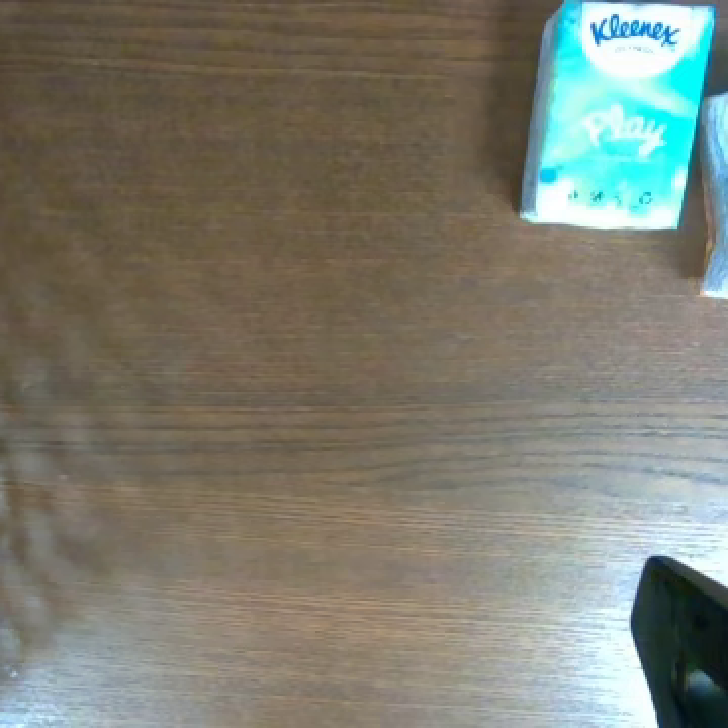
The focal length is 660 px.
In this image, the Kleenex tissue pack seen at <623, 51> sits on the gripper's right.
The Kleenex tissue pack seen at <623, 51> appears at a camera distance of 22.6 cm.
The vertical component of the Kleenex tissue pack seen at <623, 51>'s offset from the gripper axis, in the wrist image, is 7.1 cm up.
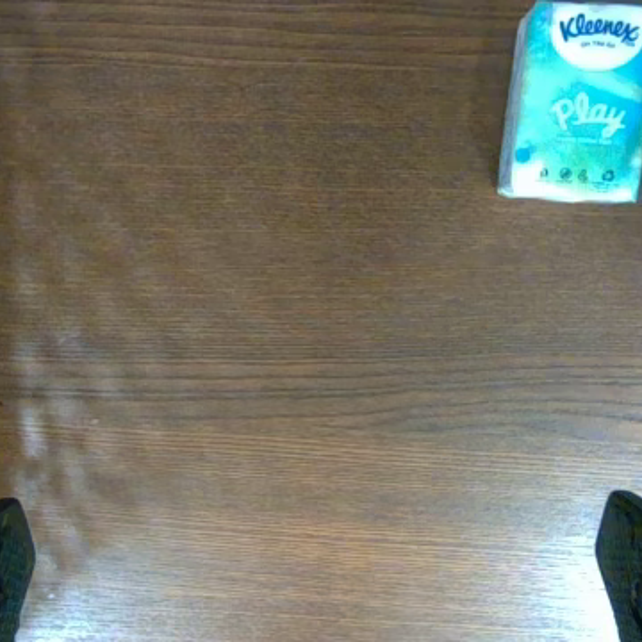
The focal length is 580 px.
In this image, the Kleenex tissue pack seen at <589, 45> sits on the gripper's right.
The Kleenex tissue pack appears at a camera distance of 22.6 cm.
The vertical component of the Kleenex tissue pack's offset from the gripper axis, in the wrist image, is 7.1 cm up.
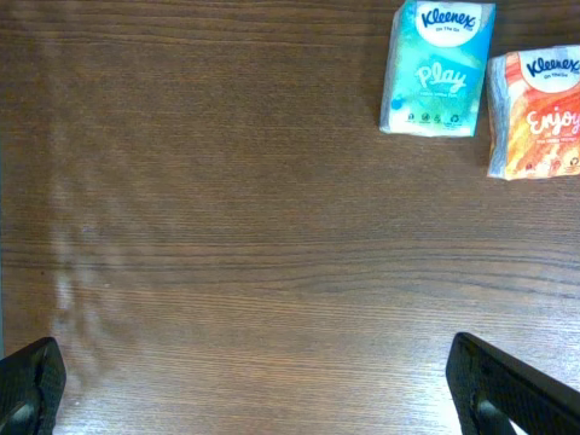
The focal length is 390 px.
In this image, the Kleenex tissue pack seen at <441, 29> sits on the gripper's right.
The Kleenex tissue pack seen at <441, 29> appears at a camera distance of 22.6 cm.
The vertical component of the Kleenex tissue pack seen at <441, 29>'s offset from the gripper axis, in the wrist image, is 7.1 cm up.
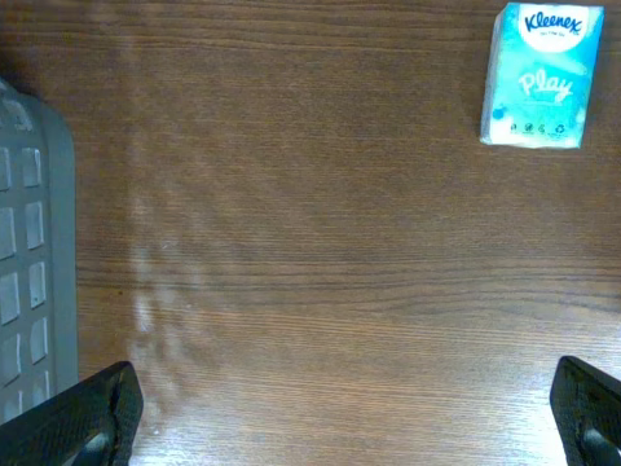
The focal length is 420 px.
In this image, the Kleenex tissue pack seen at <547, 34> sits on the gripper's right.
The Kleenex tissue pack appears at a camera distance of 22.7 cm.
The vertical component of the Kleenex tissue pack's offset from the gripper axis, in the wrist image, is 7.0 cm up.
